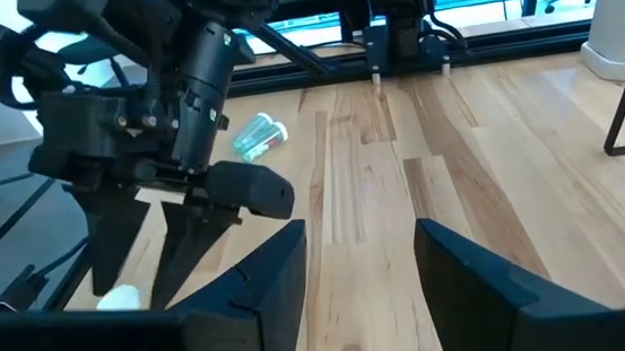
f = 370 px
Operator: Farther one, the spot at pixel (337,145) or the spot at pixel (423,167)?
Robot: the spot at pixel (337,145)
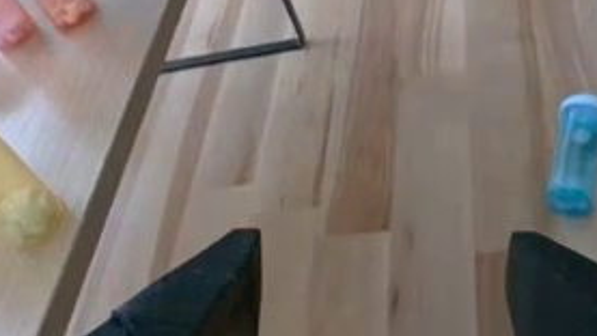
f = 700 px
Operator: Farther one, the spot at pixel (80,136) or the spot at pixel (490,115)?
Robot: the spot at pixel (490,115)
